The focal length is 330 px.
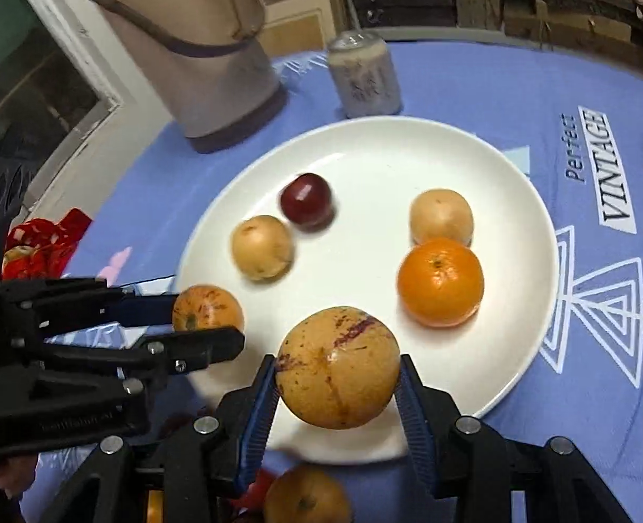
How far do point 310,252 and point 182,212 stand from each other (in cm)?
19.0

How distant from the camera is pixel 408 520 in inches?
4.95

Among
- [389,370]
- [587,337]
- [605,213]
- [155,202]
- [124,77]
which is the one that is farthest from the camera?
[124,77]

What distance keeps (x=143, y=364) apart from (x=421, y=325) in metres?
0.146

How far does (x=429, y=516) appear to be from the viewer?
0.404 feet

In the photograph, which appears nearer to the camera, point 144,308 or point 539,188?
point 144,308

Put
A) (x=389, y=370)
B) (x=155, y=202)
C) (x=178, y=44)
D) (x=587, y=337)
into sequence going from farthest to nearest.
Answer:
(x=155, y=202)
(x=178, y=44)
(x=587, y=337)
(x=389, y=370)

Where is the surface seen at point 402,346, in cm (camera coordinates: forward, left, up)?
(17.7, -4.6, -4.8)

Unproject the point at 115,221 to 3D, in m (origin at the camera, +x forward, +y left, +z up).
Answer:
(0.403, 0.301, 0.062)

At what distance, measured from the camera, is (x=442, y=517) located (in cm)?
12.1

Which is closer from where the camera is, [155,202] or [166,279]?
[166,279]

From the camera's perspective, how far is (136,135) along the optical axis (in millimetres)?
1140

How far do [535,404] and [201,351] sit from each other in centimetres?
17.3

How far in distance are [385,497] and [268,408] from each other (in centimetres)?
10.4

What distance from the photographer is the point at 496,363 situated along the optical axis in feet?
0.452

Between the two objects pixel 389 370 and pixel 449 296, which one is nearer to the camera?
pixel 389 370

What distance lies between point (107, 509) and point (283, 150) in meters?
0.277

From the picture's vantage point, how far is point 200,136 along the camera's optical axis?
0.386 meters

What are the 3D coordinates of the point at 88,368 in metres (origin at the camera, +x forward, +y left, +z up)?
(0.090, 0.084, -0.036)

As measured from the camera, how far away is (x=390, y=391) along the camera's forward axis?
0.098m

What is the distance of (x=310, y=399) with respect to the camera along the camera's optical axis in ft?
0.309

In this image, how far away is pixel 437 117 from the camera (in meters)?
0.289

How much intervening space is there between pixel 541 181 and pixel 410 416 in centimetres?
22.2
